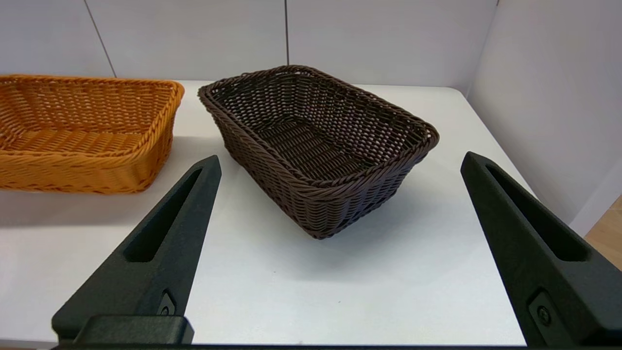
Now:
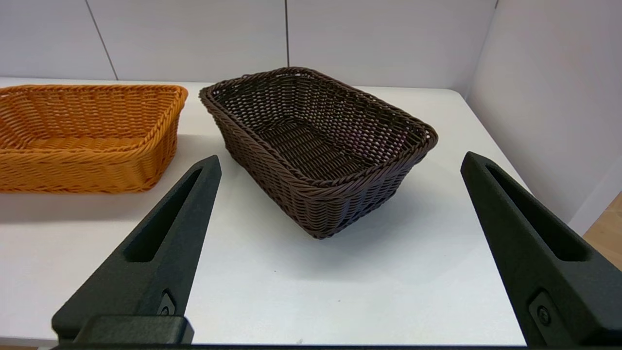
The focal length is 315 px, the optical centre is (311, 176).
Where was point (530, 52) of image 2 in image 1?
[532, 50]
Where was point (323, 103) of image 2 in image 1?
[323, 102]
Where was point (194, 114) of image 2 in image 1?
[192, 112]
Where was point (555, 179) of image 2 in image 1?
[556, 179]
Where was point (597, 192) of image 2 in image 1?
[599, 192]
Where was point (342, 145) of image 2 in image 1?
[342, 144]
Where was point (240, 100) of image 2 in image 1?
[239, 98]
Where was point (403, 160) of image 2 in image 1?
[404, 159]
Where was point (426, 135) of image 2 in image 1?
[427, 134]
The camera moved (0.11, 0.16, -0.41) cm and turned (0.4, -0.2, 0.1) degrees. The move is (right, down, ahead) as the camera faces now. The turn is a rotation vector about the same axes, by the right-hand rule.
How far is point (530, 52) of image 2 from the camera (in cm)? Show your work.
Match in image 1: (532, 50)
Lens distortion: small
Without the rotation = (532, 50) rotated by (-0.4, 0.2, -0.1) degrees = (533, 52)
Shift in x = 533 − 530 = 3 px, too small to triangulate
Depth ≈ 46.5 cm
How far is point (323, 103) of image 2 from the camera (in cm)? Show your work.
Match in image 1: (323, 102)
Lens distortion: small
Without the rotation = (323, 102) rotated by (-0.4, 0.2, -0.1) degrees = (324, 104)
Shift in x = 324 − 323 = 1 px, too small to triangulate
Depth ≈ 47.7 cm
